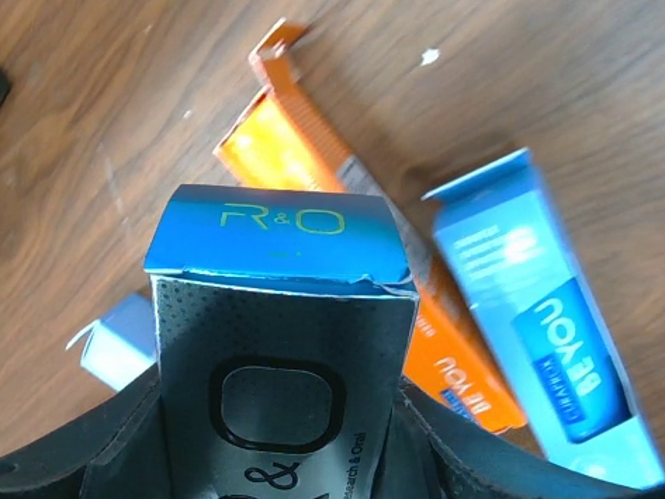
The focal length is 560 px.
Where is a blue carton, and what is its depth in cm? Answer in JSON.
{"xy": [501, 238], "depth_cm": 18.9}
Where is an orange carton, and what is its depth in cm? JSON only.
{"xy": [283, 144], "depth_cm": 19.4}
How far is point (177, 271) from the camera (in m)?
0.093
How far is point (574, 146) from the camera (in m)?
0.198
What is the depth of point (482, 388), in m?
0.214
